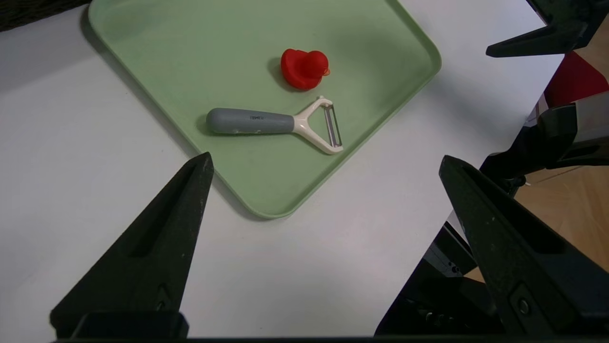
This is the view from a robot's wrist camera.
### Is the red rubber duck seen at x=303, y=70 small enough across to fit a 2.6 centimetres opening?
No.

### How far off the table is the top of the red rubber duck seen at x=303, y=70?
Roughly 4.4 centimetres.

